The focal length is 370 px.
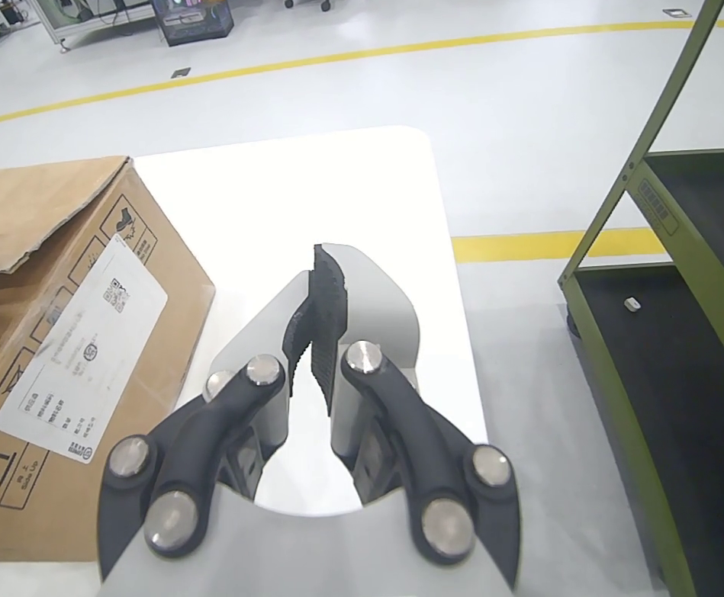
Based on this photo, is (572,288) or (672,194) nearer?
(672,194)

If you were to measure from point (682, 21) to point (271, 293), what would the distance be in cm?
276.8

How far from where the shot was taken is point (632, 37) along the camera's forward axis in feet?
5.847

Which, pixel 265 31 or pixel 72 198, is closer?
pixel 72 198

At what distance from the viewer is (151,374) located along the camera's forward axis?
0.897ft

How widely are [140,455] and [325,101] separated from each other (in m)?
1.879

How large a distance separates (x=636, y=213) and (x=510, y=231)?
15.51 inches

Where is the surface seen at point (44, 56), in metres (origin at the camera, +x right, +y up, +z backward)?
(-2.617, 2.000, -2.492)

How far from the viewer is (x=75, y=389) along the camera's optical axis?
203 mm

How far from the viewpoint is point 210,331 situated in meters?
0.346

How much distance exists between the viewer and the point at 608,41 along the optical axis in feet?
5.836

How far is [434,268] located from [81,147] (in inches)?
83.90

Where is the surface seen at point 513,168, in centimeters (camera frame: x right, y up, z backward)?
(53.1, 46.0, -131.7)

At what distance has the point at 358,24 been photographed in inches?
83.42

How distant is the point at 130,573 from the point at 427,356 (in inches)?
10.88

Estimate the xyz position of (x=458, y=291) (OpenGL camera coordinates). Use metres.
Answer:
(0.085, 0.006, -0.345)

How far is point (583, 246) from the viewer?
2.667 ft

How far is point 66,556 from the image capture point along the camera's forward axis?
0.649 ft

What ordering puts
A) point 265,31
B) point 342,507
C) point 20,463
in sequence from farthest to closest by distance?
point 265,31 > point 342,507 > point 20,463

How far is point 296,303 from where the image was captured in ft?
0.365

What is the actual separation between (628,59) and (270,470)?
2276 mm

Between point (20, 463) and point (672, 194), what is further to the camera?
point (672, 194)

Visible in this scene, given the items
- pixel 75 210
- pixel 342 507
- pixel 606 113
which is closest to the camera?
pixel 75 210
